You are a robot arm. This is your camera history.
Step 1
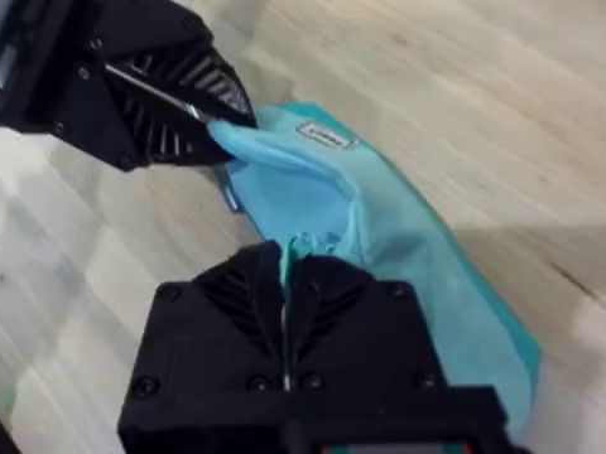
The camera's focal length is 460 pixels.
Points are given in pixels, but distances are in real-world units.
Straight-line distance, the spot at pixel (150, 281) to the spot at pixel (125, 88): 167 millimetres.
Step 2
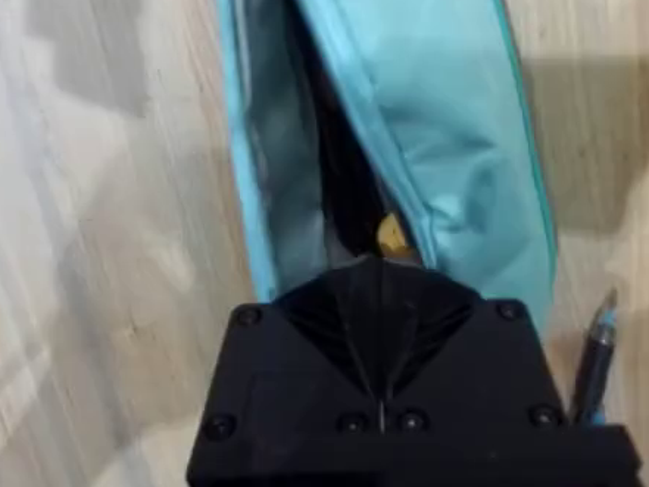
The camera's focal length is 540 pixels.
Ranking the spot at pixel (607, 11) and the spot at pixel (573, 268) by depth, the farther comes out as the spot at pixel (573, 268).
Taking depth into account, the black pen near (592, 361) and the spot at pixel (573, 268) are 42 millimetres apart.
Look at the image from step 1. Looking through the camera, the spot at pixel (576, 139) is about 260 millimetres away.
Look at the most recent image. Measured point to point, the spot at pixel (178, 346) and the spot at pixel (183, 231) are 68 millimetres apart.
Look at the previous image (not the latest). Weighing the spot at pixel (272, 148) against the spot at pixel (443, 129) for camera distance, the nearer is the spot at pixel (272, 148).
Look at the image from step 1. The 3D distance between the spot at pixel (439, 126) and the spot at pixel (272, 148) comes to 115 millimetres.
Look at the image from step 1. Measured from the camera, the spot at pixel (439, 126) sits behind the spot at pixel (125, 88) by 66 millimetres.
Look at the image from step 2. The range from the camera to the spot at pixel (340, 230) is 227 millimetres.
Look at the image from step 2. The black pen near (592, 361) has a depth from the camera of 229 millimetres.
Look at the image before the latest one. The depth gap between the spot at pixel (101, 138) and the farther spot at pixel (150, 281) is 124 millimetres.
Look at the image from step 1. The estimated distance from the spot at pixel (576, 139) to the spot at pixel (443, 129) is 70 millimetres.
